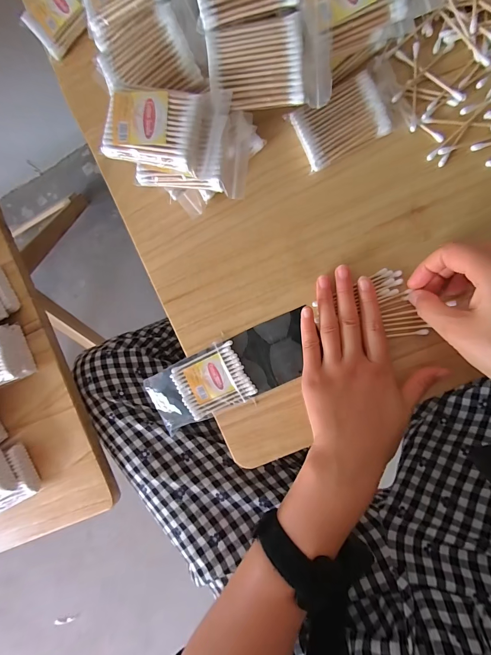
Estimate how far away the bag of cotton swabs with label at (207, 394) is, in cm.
31.5
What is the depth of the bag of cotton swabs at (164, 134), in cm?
23.8
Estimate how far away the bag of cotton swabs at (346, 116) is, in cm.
27.3
